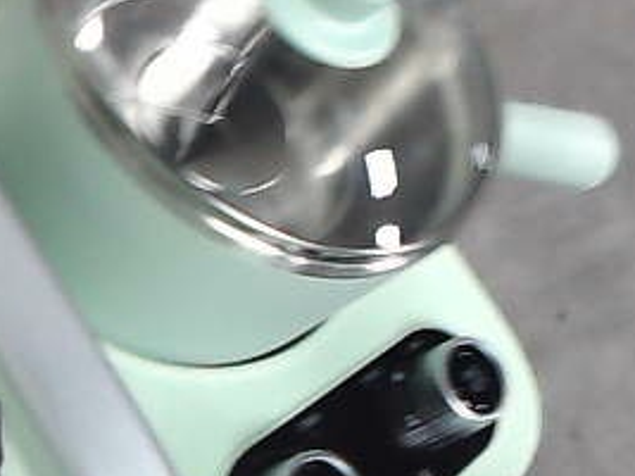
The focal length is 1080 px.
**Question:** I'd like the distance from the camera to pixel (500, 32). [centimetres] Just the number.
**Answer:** 62.4

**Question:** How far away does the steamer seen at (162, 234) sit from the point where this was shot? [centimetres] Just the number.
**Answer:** 29.4

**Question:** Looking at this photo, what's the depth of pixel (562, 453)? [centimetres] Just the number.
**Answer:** 50.8

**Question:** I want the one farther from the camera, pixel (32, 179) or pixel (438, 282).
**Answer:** pixel (438, 282)

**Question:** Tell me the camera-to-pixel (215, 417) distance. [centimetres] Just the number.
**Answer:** 35.8

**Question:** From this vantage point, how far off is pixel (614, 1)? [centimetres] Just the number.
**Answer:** 70.3

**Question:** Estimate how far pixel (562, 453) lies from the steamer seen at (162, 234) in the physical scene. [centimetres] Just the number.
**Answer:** 28.3

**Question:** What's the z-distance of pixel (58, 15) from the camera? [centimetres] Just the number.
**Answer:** 28.7

